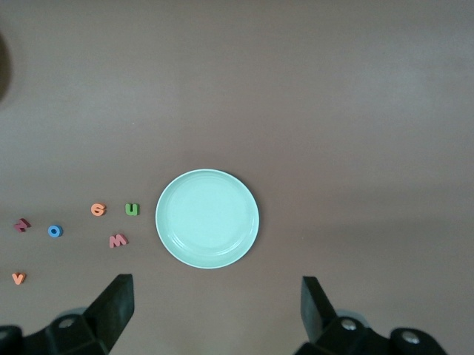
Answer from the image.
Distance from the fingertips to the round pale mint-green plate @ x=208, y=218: 16.0 in.
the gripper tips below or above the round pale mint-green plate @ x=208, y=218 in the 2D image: Below.
